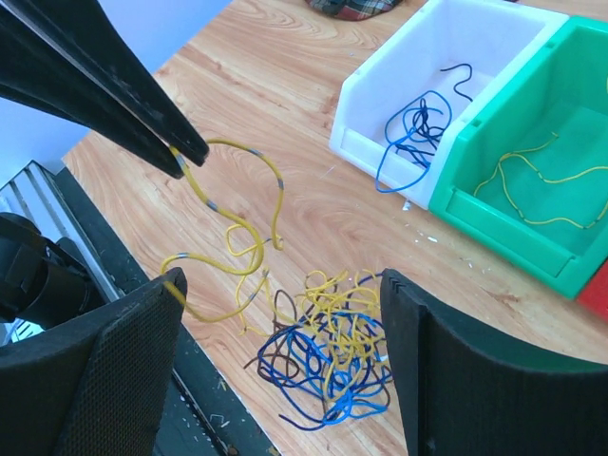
[request] What distance separates the point at (520, 284) from the camera?
[reply] 31.3 cm.
[request] distance from the point at (520, 284) to the point at (427, 228)?
[reply] 8.5 cm.
[request] From where this photo was taken, how far away is the point at (74, 193)?
[reply] 58.3 cm.
[request] Tell me how far into the scene the point at (48, 166) sits, measured from the camera.
[reply] 65.5 cm.
[request] For this image, determine the depth of the point at (598, 305).
[reply] 25.9 cm.
[request] Depth-wise, how much farther is the point at (458, 141) than the point at (411, 318)?
[reply] 19.2 cm.
